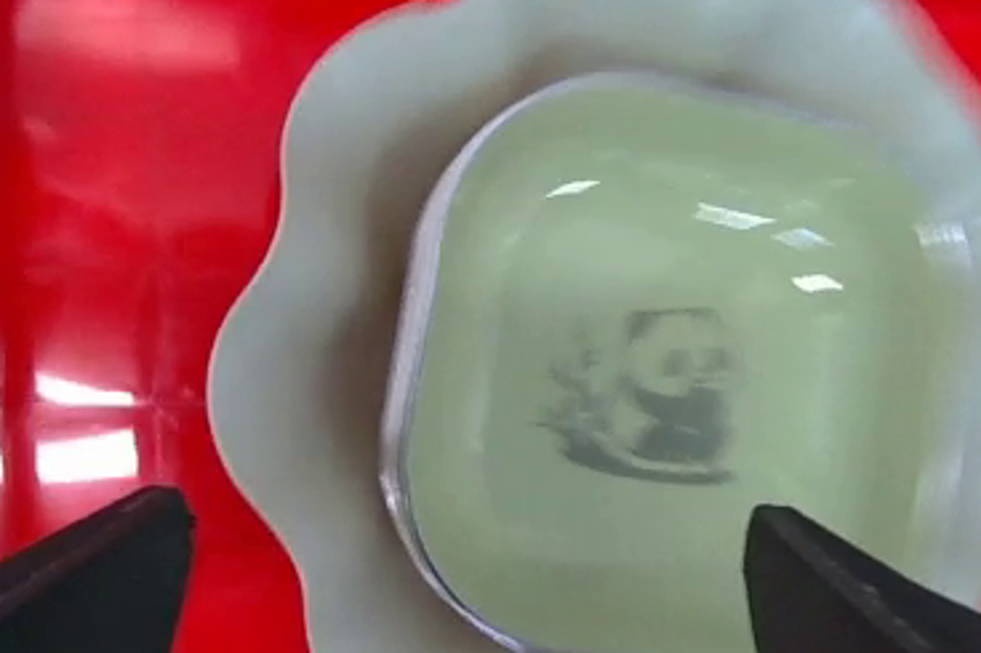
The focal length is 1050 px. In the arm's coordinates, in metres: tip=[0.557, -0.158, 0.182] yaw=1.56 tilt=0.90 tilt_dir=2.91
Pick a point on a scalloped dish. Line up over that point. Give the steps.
Scalloped dish: at (731, 265)
Where the gripper would land: (360, 462)
Gap right in the image: about 0.104 m
Gap up in the image: about 0.054 m
Image right, in the arm's axes = (cos(yaw), sin(yaw)) = (cos(1.56), sin(1.56)) = (0.011, 1.000)
Image up, in the arm's axes = (-sin(yaw), cos(yaw)) = (-1.000, 0.011)
Move = gap right * image right + gap up * image up = 0.104 * (0.011, 1.000) + 0.054 * (-1.000, 0.011) = (-0.053, 0.105) m
Target = tip + move = (0.557, -0.158) + (-0.053, 0.105) = (0.504, -0.053) m
Length of the move = sqrt((-0.053)^2 + 0.105^2) = 0.118 m
Lined up before the move (within 0.02 m)? 0.118 >= 0.02, so no
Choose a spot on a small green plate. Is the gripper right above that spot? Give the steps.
Small green plate: at (683, 305)
Where the gripper would land: (360, 462)
Gap right in the image: about 0.092 m
Gap up in the image: about 0.043 m
Image right, in the arm's axes = (cos(yaw), sin(yaw)) = (cos(1.56), sin(1.56)) = (0.011, 1.000)
Image up, in the arm's axes = (-sin(yaw), cos(yaw)) = (-1.000, 0.011)
Move = gap right * image right + gap up * image up = 0.092 * (0.011, 1.000) + 0.043 * (-1.000, 0.011) = (-0.042, 0.092) m
Target = tip + move = (0.557, -0.158) + (-0.042, 0.092) = (0.515, -0.066) m
Length of the move = sqrt((-0.042)^2 + 0.092^2) = 0.101 m
Lined up (within 0.02 m)? 0.101 >= 0.02, so no
